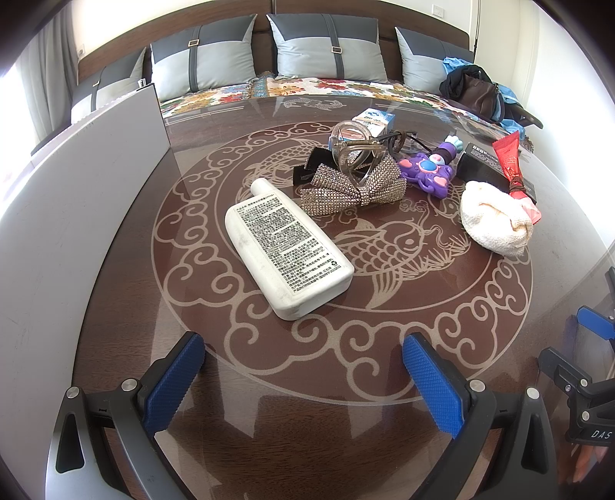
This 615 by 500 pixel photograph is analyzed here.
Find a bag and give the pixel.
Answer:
(476, 92)

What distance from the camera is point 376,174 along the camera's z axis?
15.4cm

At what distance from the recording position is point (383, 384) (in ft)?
0.331

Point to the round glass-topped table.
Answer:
(346, 423)

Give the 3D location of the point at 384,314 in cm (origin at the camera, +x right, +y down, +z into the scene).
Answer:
(4.6, 2.6, 12.3)

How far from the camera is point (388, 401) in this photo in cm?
9.6

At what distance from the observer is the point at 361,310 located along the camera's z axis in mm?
125

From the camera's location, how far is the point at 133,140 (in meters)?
0.174

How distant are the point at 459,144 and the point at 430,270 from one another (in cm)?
19.2

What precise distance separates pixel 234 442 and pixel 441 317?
5.13 inches

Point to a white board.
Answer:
(77, 230)

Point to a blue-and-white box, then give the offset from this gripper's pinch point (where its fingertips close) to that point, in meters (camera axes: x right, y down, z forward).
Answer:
[374, 119], offset (0.092, -0.219, 0.114)

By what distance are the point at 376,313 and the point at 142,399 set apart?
0.117m

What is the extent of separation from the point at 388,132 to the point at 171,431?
1.116 ft

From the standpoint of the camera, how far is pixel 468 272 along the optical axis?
0.453 ft

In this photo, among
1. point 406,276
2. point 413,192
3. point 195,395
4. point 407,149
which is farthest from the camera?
point 407,149

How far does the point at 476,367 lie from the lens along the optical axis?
0.100m

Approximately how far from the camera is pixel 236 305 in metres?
0.127

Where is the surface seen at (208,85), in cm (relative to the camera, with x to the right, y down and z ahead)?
(-43.1, -83.6, 79.4)

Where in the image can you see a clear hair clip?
(355, 152)

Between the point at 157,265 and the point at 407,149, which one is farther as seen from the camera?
the point at 407,149

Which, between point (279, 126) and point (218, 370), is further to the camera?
point (279, 126)

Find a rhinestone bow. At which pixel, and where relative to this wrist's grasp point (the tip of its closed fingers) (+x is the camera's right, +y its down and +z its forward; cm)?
[351, 188], offset (3.5, -8.9, 2.5)
